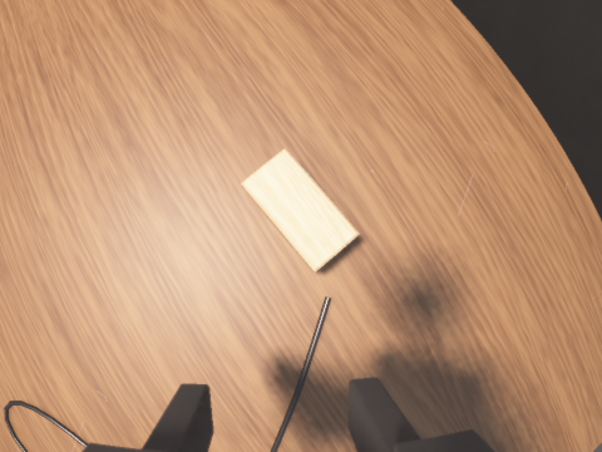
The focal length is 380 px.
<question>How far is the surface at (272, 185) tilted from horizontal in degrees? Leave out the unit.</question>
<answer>0</answer>
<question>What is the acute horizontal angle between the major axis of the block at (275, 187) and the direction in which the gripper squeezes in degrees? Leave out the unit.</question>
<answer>52</answer>
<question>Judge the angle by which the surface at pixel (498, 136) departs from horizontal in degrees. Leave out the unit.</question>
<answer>0</answer>
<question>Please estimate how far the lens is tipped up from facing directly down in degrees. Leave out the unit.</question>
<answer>7</answer>
